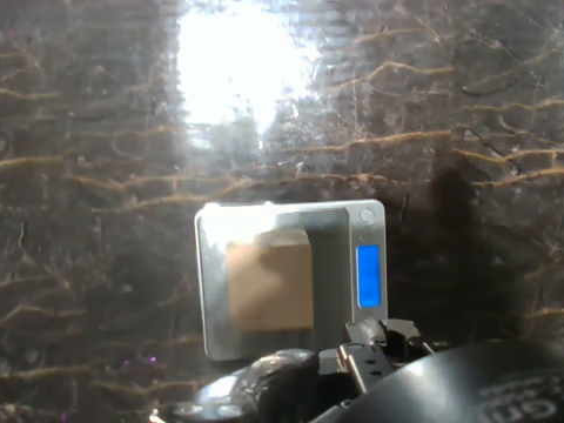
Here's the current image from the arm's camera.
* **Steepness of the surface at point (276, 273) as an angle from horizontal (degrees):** 2
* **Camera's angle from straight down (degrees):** 9
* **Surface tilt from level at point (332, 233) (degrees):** 3
